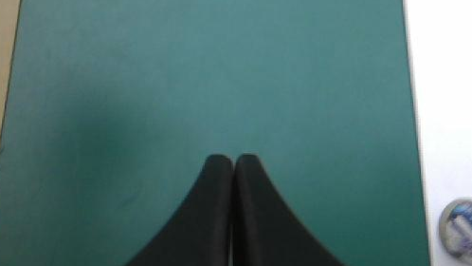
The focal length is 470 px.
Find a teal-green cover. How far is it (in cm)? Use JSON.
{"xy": [210, 9], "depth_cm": 35.6}
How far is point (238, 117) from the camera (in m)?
0.352
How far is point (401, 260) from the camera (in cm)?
38.3
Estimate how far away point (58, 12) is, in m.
0.323
